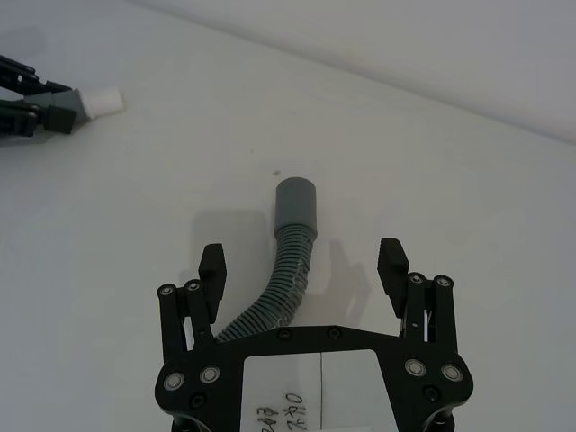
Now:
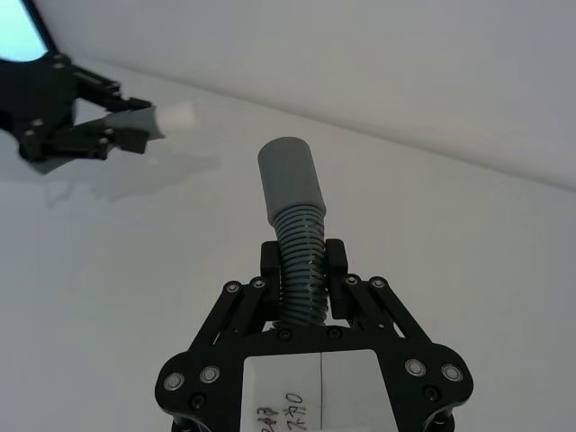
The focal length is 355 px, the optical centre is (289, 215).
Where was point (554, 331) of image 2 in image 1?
[503, 253]
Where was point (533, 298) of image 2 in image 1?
[484, 224]
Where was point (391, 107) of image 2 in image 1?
[346, 26]
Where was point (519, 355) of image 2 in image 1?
[474, 277]
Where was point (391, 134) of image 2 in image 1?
[343, 59]
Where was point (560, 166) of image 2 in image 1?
[508, 98]
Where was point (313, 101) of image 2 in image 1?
[258, 15]
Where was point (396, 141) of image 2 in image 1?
[348, 68]
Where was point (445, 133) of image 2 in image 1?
[401, 59]
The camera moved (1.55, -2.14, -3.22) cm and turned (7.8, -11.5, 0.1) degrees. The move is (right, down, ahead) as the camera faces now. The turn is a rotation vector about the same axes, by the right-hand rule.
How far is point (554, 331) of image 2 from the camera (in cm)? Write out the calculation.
In image 1: (503, 253)
Lens distortion: small
Corrected for the turn = (503, 253) rotated by (-7.8, 11.5, -0.1) degrees = (624, 313)
Disparity in x = 624 - 554 = 70 px
Pixels from centre = 624 - 289 = 335 px
Depth = (focal length * move right - pixels from centre * move ahead) / disparity = (355 * 1.55 - 335 * (-3.22)) / 70 = (550.25 - (-1078.7)) / 70 = 1628.95 / 70 = 23.3 cm
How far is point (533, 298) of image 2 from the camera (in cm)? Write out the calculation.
In image 1: (484, 224)
Lens distortion: small
Corrected for the turn = (484, 224) rotated by (-7.8, 11.5, -0.1) degrees = (594, 278)
Disparity in x = 594 - 533 = 61 px
Pixels from centre = 594 - 289 = 305 px
Depth = (focal length * move right - pixels from centre * move ahead) / disparity = (355 * 1.55 - 305 * (-3.22)) / 61 = (550.25 - (-982.1)) / 61 = 1532.35 / 61 = 25.1 cm
